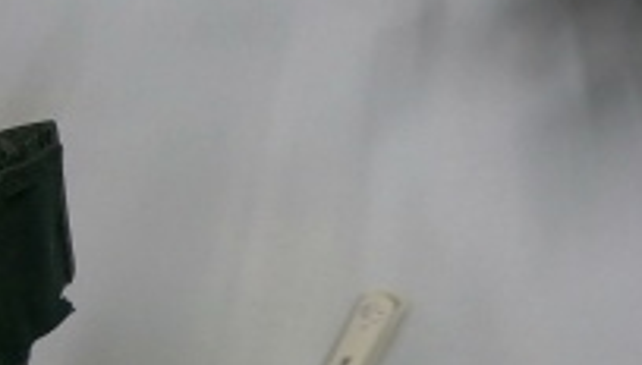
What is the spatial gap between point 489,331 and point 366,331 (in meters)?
0.042

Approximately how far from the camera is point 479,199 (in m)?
0.268

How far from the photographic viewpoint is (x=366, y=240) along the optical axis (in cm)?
26.1

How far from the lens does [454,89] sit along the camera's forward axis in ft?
1.009

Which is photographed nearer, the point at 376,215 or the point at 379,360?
the point at 379,360

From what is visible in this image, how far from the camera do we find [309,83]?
0.318m

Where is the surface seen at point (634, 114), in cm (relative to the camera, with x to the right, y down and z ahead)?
(13.5, -2.9, 28.9)

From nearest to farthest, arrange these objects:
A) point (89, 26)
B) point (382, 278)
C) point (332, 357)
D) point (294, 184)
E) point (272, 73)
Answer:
1. point (332, 357)
2. point (382, 278)
3. point (294, 184)
4. point (272, 73)
5. point (89, 26)

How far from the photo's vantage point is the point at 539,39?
0.325 metres

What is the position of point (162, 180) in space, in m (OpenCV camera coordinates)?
(-0.066, -0.001, 0.287)

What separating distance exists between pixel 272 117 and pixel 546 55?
0.435ft

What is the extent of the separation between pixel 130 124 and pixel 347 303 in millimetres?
134

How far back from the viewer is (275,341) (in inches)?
9.37

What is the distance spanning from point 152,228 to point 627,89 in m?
0.213

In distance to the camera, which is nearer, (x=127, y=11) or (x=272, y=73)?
(x=272, y=73)

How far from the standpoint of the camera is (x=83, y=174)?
29.2cm

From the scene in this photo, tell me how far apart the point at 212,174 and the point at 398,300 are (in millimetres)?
96

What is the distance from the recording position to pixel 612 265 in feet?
0.803

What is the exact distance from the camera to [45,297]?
86mm

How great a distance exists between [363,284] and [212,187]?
0.077 m

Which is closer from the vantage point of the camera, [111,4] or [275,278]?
[275,278]

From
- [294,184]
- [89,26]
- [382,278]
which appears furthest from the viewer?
[89,26]

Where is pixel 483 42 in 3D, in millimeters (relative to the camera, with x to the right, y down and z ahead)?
(79, -68, 327)
